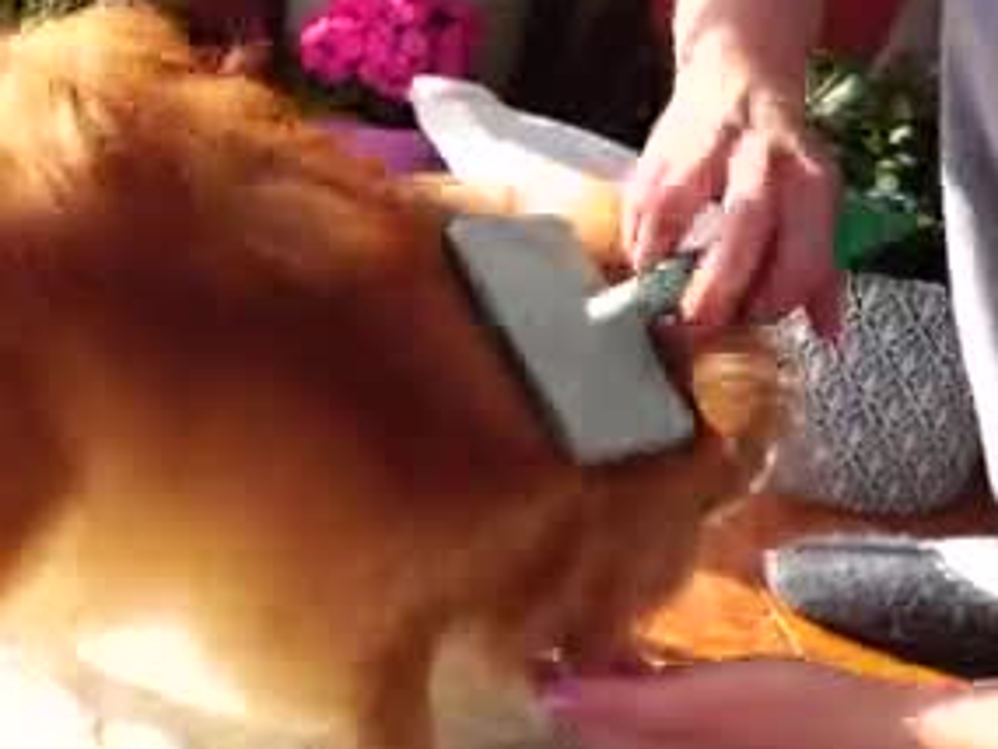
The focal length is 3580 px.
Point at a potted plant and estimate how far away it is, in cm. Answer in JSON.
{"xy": [887, 320], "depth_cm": 176.0}
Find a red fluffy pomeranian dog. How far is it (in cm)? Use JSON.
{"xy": [82, 383], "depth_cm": 132.8}
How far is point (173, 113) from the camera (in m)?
1.356
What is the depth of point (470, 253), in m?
1.378
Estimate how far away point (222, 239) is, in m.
1.341
